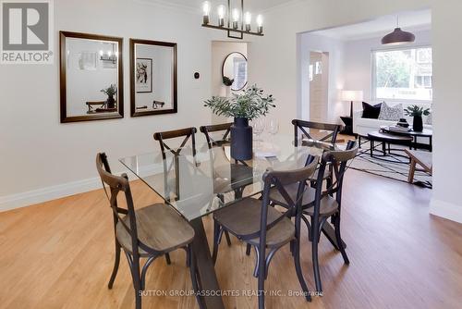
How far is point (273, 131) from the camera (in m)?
2.893
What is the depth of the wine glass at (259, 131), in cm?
288.1
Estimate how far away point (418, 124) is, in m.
5.219
